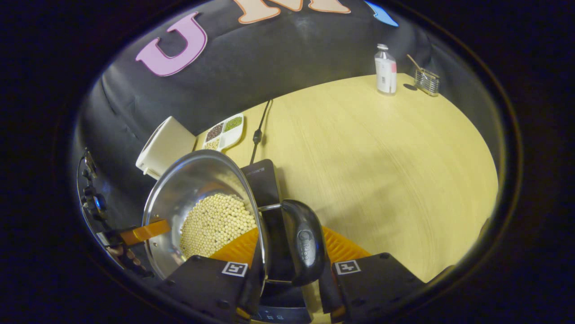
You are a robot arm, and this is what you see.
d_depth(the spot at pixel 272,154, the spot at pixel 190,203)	98 mm
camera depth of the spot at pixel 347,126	291 mm
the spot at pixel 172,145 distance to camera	347 mm
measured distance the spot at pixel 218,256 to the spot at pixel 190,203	195 mm
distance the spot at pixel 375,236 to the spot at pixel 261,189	191 mm
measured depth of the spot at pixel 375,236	160 mm
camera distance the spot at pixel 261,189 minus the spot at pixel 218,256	133 mm
